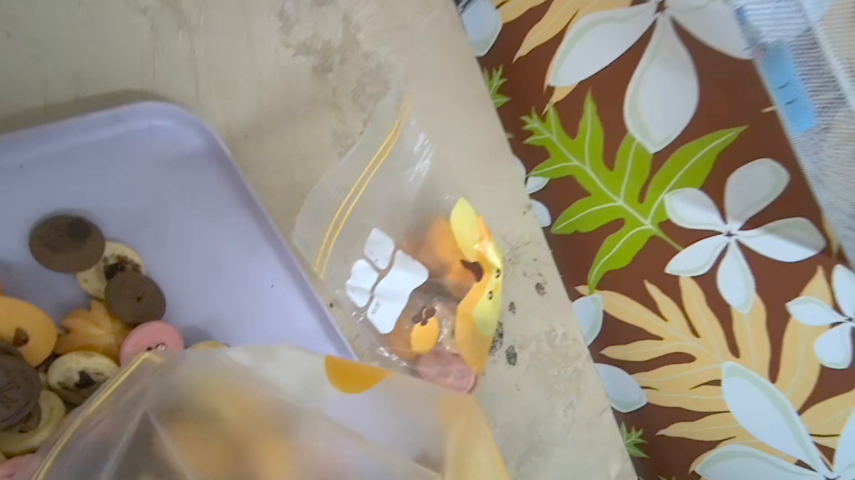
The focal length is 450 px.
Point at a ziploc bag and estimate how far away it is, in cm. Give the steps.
Position in the image: (394, 240)
Edge pixels: (346, 154), (474, 374)
Apparent span = √((474 - 346)² + (374 - 154)²) = 255 px
Real span ≈ 18.7 cm
Distance from the camera = focal length · real span / apparent span = 450 · 18.7 / 255 = 33.0 cm
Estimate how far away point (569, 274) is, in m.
0.624
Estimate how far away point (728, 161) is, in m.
0.459
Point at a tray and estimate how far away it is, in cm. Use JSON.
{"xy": [132, 165], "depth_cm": 26.4}
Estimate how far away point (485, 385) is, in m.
0.424
